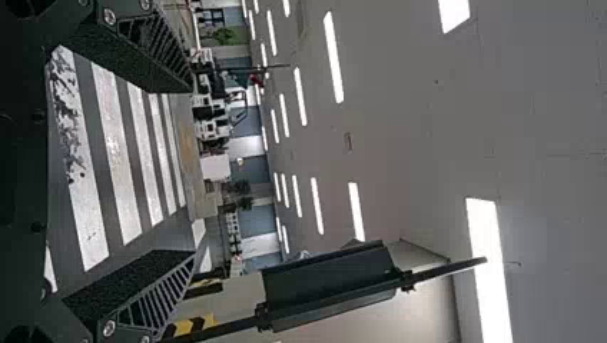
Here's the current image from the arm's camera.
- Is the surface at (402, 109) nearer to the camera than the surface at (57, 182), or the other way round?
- the surface at (57, 182)
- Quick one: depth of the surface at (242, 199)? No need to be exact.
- 14.7 m
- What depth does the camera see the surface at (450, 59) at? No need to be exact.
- 2.2 m
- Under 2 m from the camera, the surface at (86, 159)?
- no
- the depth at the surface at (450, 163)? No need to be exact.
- 2.4 m
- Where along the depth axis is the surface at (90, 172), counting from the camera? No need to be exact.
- 2.4 m
